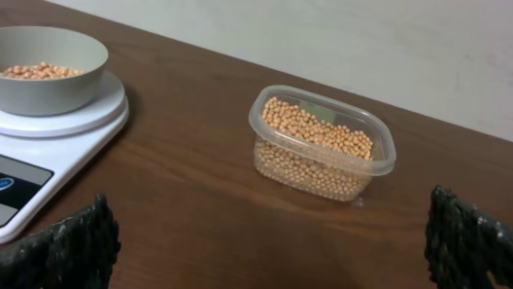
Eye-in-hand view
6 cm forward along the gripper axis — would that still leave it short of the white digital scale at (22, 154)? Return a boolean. true
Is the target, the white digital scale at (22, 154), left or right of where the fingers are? left
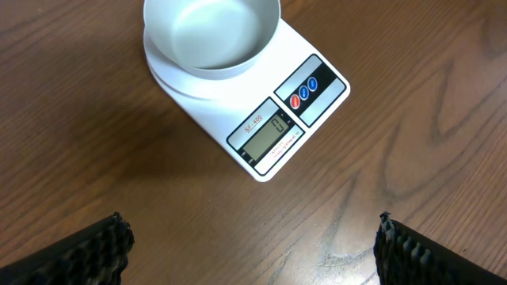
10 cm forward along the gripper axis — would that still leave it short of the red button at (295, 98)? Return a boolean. true
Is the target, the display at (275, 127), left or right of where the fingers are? right
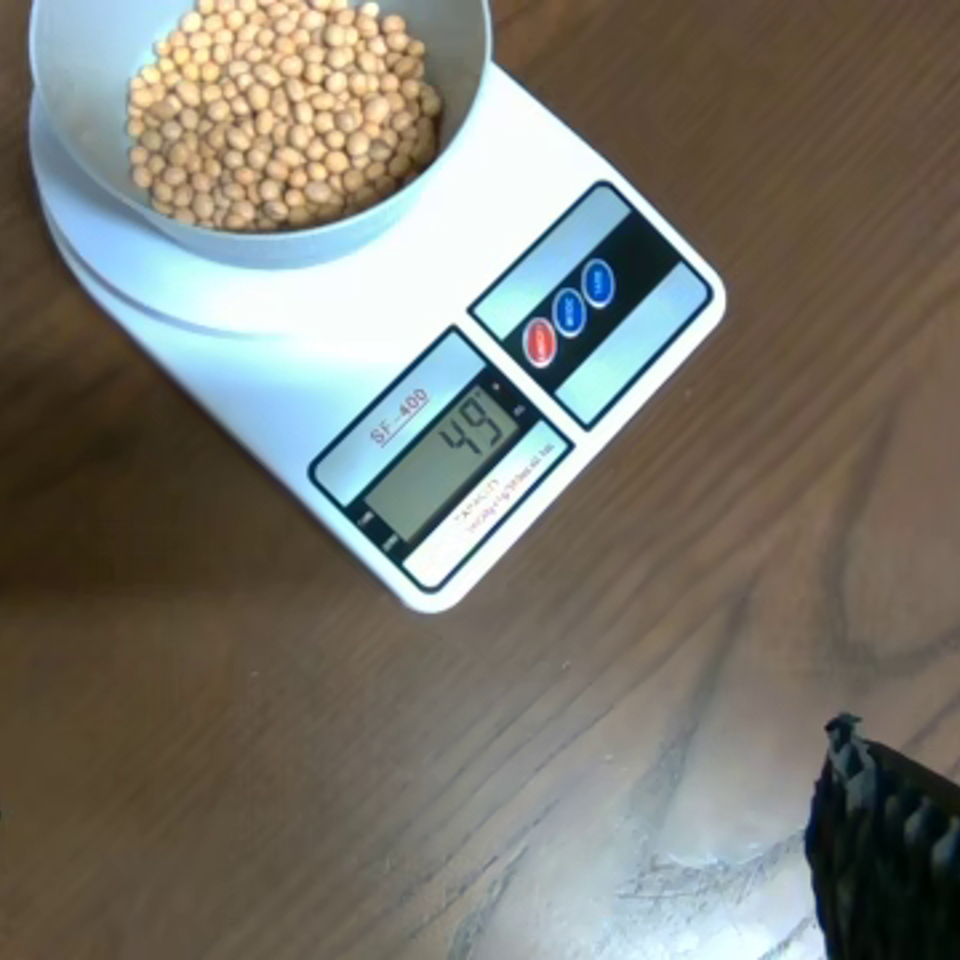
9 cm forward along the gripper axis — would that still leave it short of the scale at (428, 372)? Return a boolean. true
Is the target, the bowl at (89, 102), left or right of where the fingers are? left
